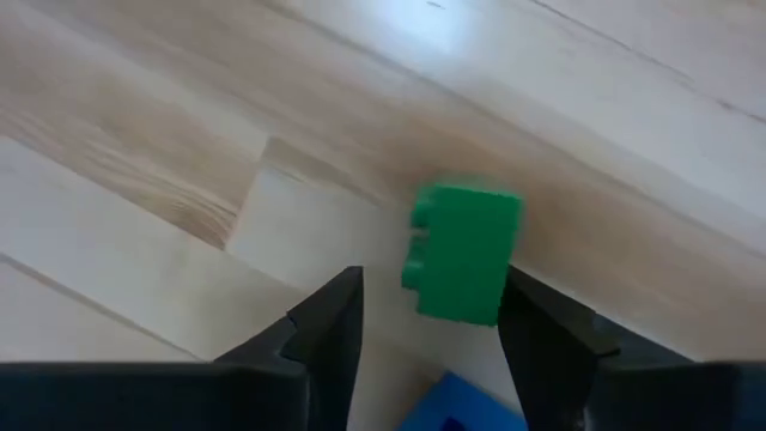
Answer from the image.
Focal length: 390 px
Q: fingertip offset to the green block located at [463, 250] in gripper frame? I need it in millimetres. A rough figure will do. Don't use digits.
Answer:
Right by six millimetres; up by nineteen millimetres; back by nineteen millimetres.
